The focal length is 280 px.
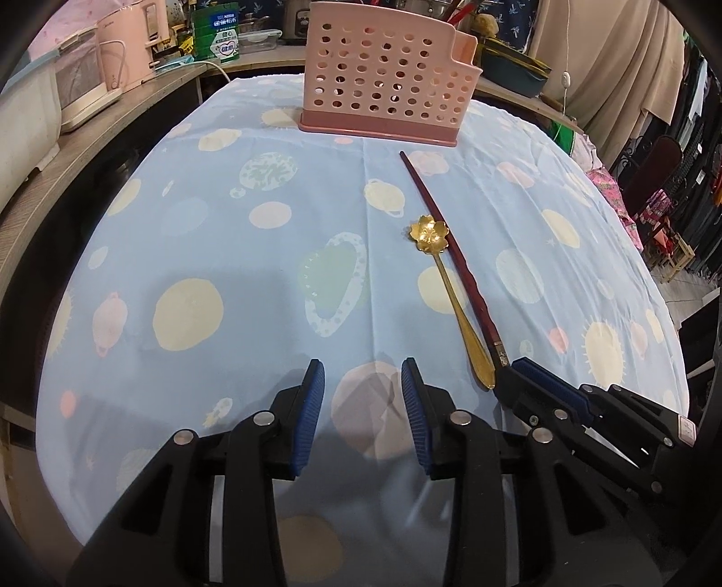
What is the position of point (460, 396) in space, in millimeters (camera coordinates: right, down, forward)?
(51, 54, 131)

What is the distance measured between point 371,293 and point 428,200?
10.2cm

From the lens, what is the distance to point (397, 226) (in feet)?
0.624

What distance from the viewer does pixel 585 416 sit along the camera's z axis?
0.086m

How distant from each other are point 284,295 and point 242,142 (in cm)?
18.5

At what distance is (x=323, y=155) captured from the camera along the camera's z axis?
22.8cm

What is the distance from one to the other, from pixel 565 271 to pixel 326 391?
216 millimetres

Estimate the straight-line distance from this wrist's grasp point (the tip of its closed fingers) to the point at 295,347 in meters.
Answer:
0.034

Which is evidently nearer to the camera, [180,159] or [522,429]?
[522,429]

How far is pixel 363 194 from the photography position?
204mm

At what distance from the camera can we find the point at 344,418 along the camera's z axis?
12.0 cm

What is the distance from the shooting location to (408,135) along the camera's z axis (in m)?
0.266

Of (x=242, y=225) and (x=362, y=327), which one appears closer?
(x=362, y=327)

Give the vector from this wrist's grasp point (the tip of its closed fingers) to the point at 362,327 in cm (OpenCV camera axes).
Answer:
(0.1, -1.7, 1.5)

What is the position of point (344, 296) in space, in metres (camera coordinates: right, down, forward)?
(-0.010, 0.002, 0.155)

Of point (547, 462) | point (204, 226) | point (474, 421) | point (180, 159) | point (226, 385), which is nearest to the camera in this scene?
point (547, 462)

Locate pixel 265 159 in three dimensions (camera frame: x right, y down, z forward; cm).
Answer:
(-8.6, -11.9, 21.6)

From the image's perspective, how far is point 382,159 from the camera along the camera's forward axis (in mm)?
236

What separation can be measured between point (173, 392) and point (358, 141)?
0.859ft

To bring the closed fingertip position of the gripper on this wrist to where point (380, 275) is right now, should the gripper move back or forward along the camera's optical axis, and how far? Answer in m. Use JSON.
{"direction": "forward", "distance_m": 0.035}

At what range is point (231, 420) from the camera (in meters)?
0.110

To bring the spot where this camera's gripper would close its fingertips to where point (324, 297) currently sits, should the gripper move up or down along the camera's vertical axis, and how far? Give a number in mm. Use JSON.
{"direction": "up", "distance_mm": 32}

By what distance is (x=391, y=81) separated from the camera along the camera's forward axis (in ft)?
0.697

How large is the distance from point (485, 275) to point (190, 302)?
7.41 inches

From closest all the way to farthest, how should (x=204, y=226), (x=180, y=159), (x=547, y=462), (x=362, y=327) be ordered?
(x=547, y=462), (x=362, y=327), (x=204, y=226), (x=180, y=159)

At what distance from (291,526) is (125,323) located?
146 millimetres

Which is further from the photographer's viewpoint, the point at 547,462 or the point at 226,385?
the point at 226,385
